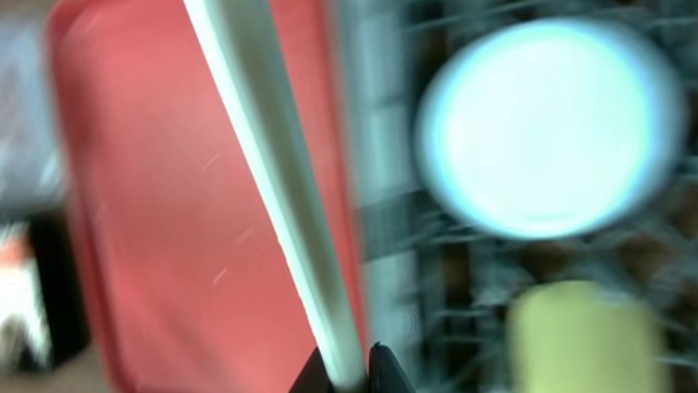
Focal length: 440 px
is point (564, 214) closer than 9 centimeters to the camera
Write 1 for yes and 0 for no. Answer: 0
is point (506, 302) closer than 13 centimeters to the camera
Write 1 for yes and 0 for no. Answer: 0
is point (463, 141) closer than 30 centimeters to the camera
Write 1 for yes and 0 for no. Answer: 1
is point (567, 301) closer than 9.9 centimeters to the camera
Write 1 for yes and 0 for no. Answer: 0
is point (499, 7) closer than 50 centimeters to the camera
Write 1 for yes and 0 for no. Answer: 1
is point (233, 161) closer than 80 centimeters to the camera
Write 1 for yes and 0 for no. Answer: 1
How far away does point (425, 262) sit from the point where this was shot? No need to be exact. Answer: 30 centimeters
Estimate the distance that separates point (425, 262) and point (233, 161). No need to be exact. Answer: 18 centimeters
